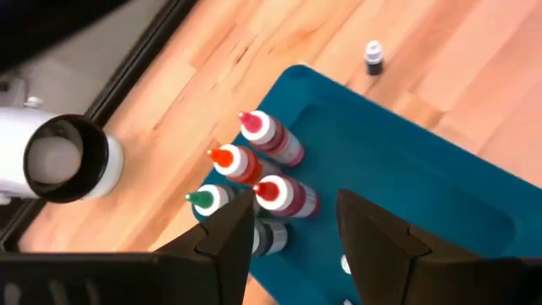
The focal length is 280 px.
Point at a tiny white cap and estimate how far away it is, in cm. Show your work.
Position in the image: (373, 47)
Edge pixels: (373, 41), (373, 63)
Apparent size = 63 − 41 = 22 px
Actual size ≈ 2.3 cm
Distance from the camera = focal length × actual size / apparent size = 280 × 2.3 / 22 = 29.3 cm
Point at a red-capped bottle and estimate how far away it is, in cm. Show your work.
Position in the image: (272, 139)
Edge pixels: (261, 151), (279, 122)
Apparent size = √((279 − 261)² + (151 − 122)²) = 34 px
Actual size ≈ 3.0 cm
Distance from the camera = focal length × actual size / apparent size = 280 × 3.0 / 34 = 24.7 cm
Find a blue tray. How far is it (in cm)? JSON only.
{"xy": [375, 156], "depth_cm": 28.8}
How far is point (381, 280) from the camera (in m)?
0.070
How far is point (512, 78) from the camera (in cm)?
25.8
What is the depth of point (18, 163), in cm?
28.0
